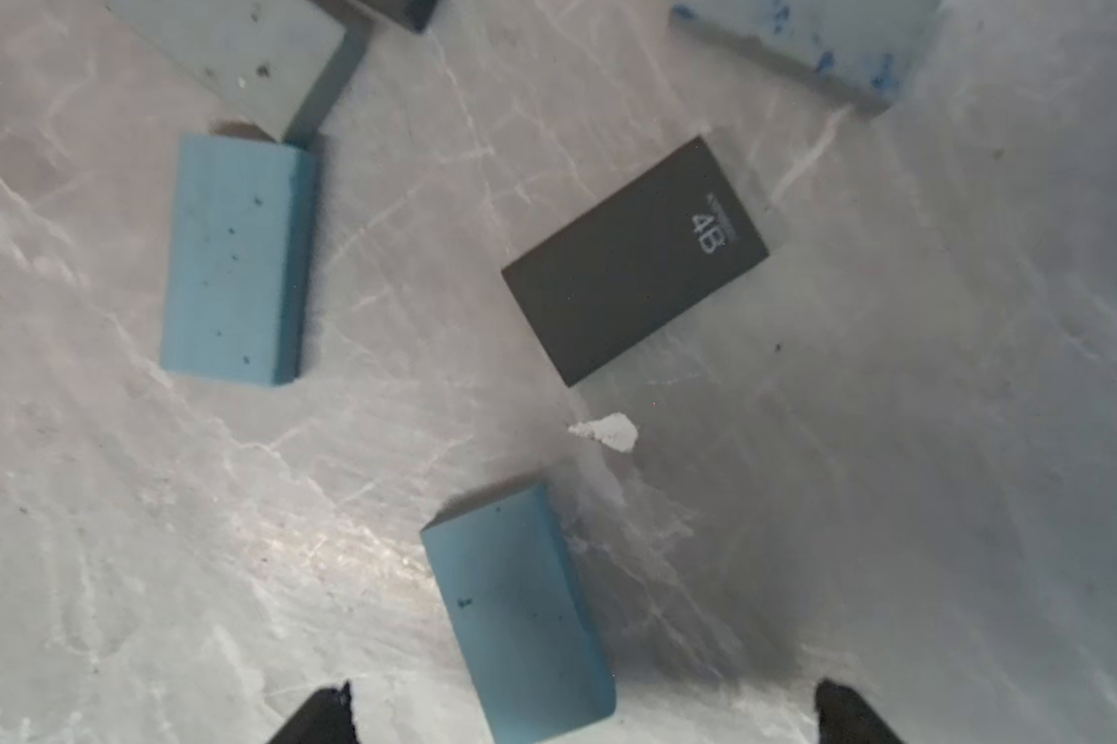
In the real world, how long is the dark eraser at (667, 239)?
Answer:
~4.4 centimeters
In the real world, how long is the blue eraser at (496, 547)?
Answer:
~4.4 centimeters
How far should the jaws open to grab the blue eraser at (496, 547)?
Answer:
~2.6 centimeters
